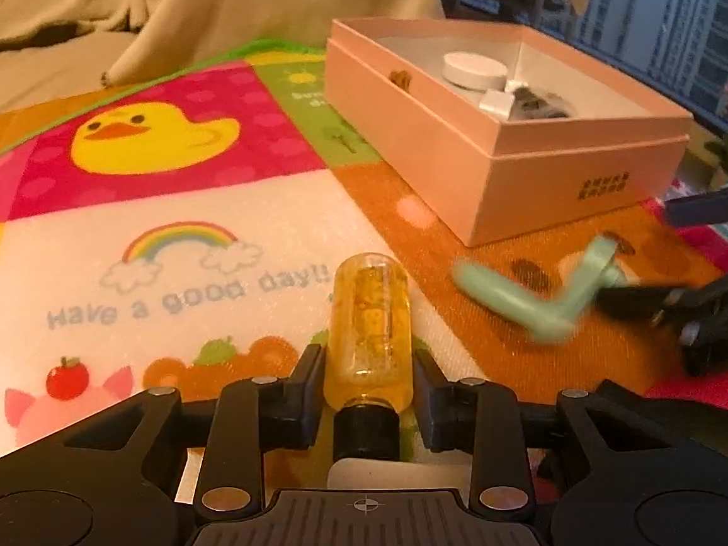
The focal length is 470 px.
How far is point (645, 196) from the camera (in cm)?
28.4
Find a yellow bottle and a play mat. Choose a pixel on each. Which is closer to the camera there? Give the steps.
Yellow bottle: at (371, 330), depth ≈ 14.5 cm
Play mat: at (187, 236), depth ≈ 21.5 cm
Compare the depths: 14.5 < 21.5
Answer: yellow bottle
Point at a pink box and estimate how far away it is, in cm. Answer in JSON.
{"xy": [527, 167], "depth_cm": 20.9}
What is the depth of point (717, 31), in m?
1.639
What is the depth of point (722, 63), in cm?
167.0
